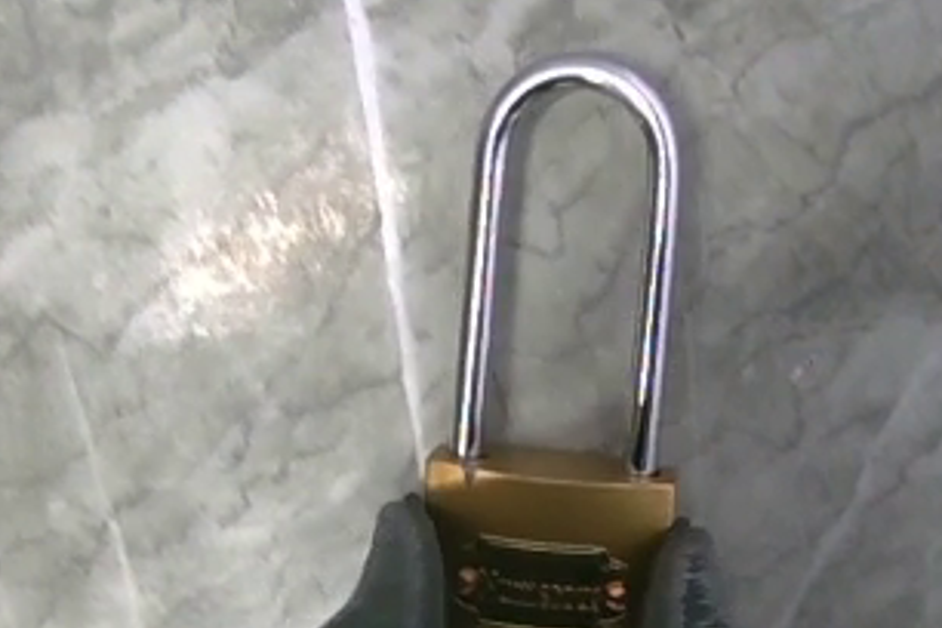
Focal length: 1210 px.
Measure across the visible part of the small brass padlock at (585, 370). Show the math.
True size: about 2.5 cm
Edges: (461, 369), (664, 371)
Size in the image = sqrt((664 - 461)^2 + (371 - 369)^2) = 203 px
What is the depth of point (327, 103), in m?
0.143
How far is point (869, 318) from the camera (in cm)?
14.9
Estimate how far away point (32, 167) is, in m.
0.144
